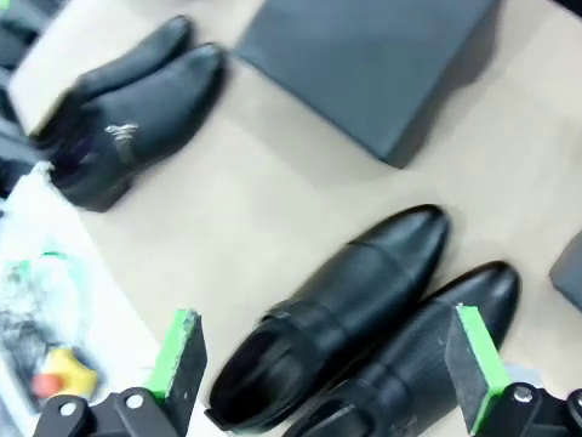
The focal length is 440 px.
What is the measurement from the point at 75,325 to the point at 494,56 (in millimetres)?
758

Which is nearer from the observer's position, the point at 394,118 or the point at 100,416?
the point at 100,416

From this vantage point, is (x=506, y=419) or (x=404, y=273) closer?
(x=506, y=419)

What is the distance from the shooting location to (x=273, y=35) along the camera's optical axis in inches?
16.46

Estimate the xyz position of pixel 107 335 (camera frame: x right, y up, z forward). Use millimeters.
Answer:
(-308, -197, 676)

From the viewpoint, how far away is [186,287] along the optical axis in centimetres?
47.5

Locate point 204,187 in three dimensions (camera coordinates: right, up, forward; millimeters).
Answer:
(-99, 35, 494)

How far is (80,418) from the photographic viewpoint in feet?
0.277

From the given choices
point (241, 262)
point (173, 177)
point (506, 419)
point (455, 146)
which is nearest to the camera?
point (506, 419)

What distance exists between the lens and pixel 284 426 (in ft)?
1.305

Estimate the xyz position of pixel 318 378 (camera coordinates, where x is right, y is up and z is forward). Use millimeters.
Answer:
(20, -121, 318)

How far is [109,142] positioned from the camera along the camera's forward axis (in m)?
0.462

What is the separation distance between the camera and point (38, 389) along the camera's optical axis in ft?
1.881

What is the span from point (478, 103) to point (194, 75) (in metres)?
0.318

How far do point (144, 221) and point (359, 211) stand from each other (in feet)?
0.858

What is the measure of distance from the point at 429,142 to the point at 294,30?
174mm

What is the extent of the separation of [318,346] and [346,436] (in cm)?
7.2

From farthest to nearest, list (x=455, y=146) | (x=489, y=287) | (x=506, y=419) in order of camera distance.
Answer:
(x=455, y=146)
(x=489, y=287)
(x=506, y=419)

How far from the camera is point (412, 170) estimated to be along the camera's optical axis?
16.23 inches

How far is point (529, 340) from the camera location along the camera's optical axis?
338 mm

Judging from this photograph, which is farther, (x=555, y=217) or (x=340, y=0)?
(x=340, y=0)

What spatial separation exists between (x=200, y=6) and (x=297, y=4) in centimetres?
23.0

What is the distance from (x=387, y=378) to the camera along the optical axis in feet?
0.991
